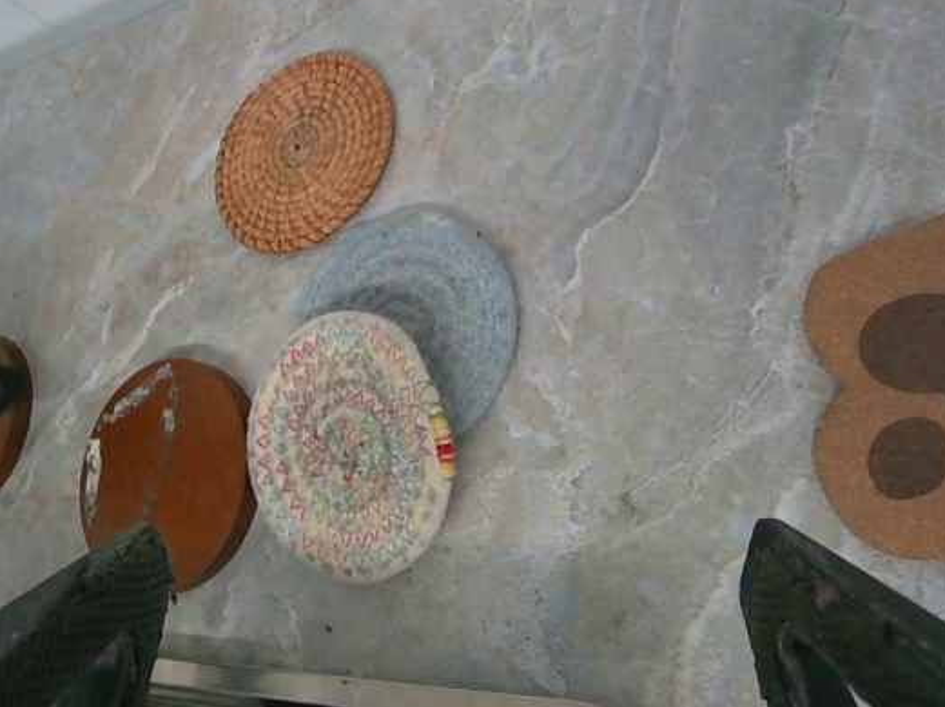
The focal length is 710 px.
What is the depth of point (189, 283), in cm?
37.2
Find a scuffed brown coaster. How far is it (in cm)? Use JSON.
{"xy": [307, 145], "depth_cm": 35.2}
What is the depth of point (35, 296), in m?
0.434
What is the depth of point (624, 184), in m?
0.274
